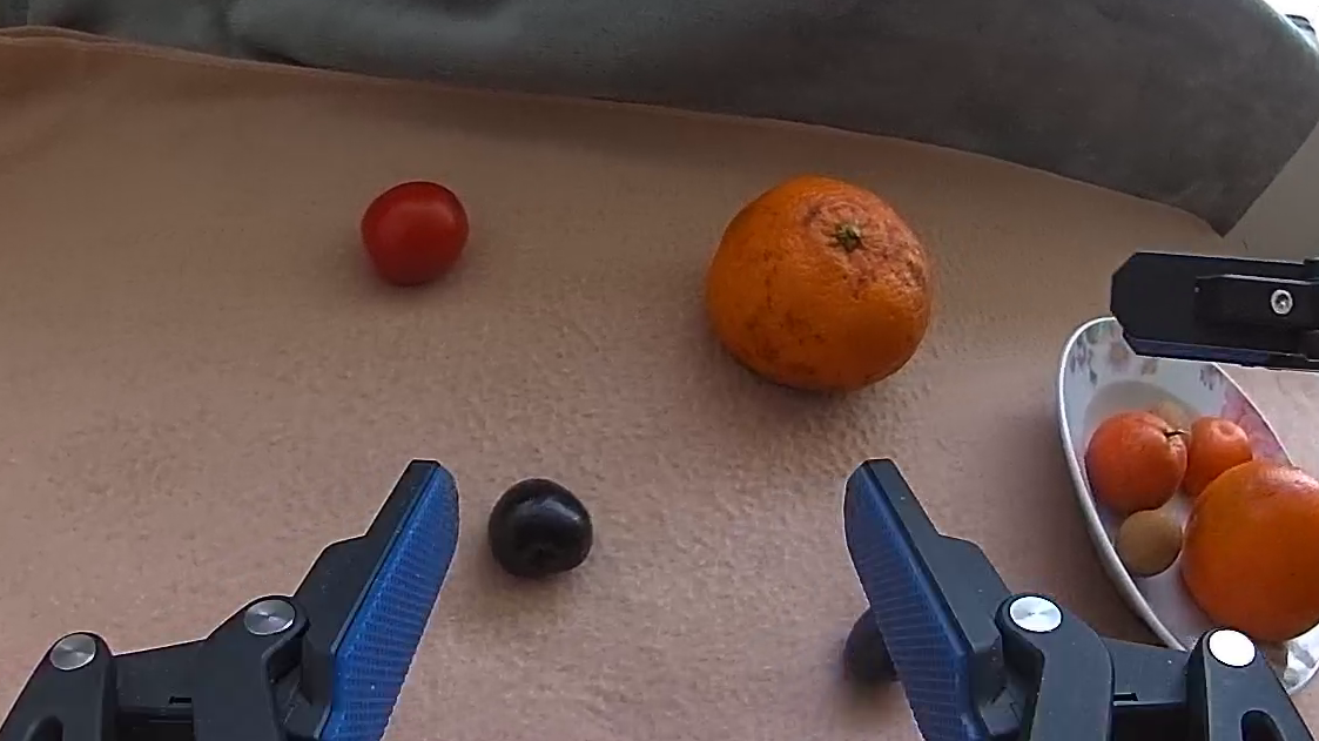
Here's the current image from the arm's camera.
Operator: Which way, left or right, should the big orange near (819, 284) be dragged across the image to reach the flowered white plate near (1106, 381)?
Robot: right
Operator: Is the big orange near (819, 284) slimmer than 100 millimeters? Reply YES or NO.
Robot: YES
